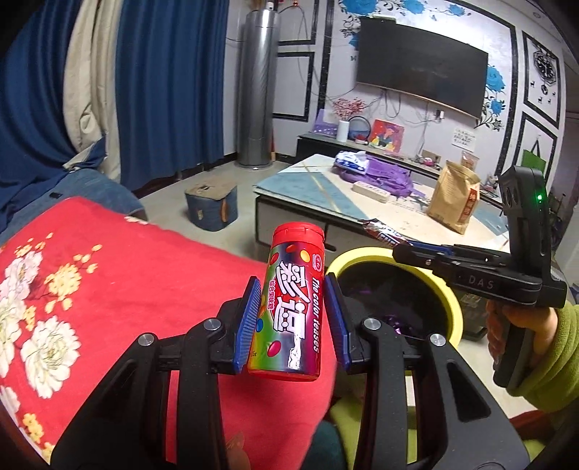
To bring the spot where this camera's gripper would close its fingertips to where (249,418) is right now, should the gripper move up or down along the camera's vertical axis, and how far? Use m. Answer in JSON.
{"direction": "down", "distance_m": 0.114}

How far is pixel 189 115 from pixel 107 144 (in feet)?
2.712

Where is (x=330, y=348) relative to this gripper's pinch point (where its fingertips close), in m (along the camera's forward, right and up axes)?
(0.075, 0.043, -0.089)

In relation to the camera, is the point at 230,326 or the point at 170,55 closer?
the point at 230,326

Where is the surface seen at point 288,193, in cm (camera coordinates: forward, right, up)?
(83.9, -0.4, 14.0)

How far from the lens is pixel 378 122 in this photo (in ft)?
5.944

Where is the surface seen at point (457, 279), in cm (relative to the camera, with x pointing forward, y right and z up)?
(12.4, 12.1, -3.6)

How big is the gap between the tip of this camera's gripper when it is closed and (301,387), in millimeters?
109

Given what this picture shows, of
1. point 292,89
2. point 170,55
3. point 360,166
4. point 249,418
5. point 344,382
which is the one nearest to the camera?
point 249,418

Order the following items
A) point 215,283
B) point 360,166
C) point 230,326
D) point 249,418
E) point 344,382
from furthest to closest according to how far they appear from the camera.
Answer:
point 360,166
point 344,382
point 215,283
point 249,418
point 230,326

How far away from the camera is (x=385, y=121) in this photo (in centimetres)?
177.4

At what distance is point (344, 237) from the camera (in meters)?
0.777

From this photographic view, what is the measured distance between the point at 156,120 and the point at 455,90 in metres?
2.564

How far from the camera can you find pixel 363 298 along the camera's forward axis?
0.468m

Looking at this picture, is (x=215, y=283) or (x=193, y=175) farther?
(x=193, y=175)

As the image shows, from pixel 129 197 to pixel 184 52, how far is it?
58.43 inches

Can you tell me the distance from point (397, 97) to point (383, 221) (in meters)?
1.646

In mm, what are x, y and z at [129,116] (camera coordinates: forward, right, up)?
(1180, -1186, 845)

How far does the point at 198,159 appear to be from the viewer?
201.8 cm

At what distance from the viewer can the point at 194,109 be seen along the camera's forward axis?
1.697 meters

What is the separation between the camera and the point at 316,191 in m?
0.873

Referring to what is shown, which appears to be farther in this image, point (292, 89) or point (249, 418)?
point (292, 89)

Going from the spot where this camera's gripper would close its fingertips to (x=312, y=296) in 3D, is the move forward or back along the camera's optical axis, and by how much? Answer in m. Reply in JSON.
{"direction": "back", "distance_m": 0.028}

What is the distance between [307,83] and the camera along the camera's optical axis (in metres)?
1.956

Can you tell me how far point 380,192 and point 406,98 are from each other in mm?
1462

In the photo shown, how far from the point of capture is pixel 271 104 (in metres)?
2.077

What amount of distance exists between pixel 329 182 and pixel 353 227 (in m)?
0.318
